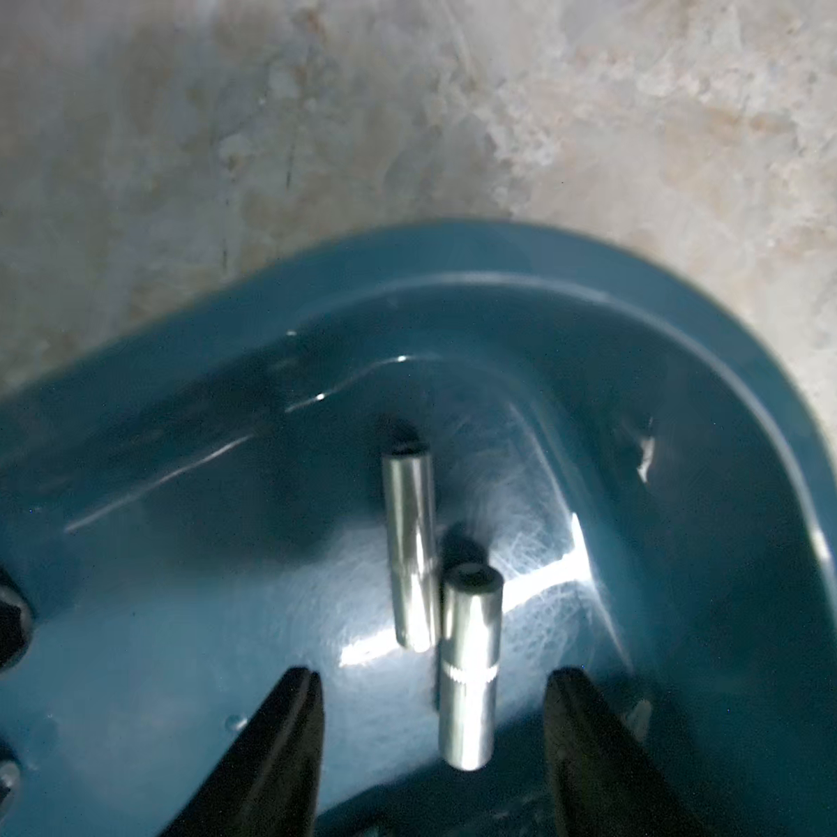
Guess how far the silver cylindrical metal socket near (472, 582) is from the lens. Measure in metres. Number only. 0.119
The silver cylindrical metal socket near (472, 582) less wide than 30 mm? Yes.
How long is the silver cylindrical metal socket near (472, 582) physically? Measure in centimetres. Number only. 5.7
